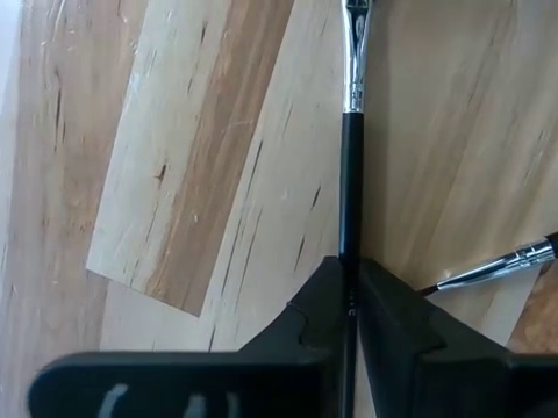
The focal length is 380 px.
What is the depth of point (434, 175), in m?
0.099
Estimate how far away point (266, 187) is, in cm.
10.8
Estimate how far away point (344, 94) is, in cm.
10.0
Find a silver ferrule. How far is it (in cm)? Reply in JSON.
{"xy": [534, 254], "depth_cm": 9.5}
